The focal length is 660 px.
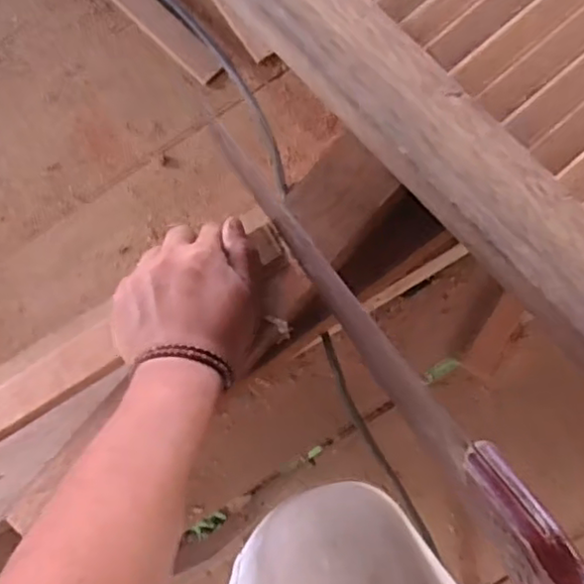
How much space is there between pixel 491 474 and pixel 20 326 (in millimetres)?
506

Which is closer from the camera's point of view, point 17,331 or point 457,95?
point 457,95

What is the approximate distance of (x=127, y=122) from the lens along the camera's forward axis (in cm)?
70.5

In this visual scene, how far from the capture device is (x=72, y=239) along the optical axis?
67.7 cm

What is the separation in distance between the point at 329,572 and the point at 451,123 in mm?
299

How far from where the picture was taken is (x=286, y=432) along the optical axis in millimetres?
652

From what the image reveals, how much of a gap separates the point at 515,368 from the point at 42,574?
48.9 cm

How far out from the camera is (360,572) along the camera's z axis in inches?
14.69

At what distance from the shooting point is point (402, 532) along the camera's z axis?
0.407m

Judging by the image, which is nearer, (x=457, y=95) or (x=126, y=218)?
(x=457, y=95)

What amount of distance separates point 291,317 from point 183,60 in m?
0.343

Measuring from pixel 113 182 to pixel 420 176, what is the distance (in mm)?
353

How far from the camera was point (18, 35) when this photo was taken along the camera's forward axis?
0.717 meters

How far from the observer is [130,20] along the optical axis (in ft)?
2.344

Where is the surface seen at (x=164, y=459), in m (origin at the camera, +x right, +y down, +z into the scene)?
(-0.071, 0.094, 0.354)

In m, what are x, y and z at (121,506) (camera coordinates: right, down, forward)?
(-0.085, 0.107, 0.314)

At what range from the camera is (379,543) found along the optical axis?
389 millimetres

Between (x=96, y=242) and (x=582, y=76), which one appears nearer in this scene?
(x=582, y=76)

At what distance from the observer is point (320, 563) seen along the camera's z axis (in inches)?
14.92

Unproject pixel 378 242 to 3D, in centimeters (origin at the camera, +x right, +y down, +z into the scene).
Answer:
(6.1, -3.3, 49.9)

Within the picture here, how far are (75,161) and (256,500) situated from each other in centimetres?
38.9
